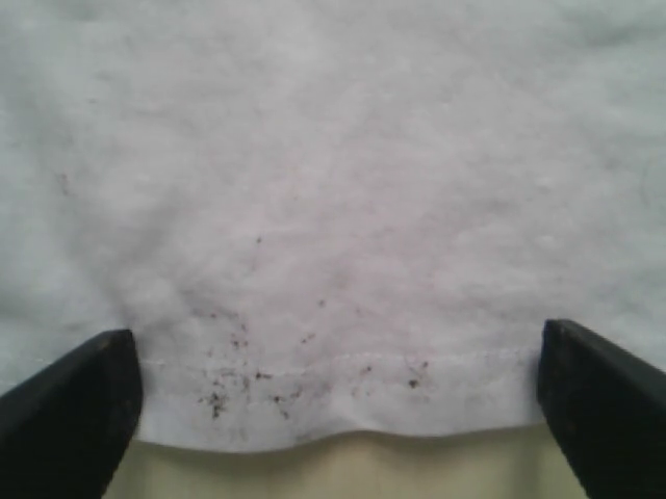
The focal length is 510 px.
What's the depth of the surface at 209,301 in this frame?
The depth is 118mm.

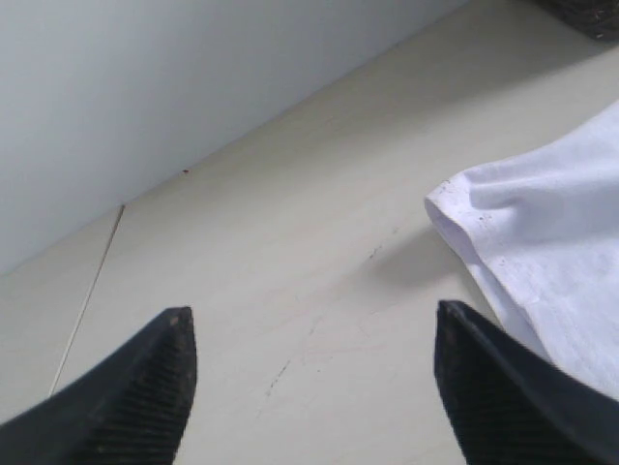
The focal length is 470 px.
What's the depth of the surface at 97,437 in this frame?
The depth is 69mm.

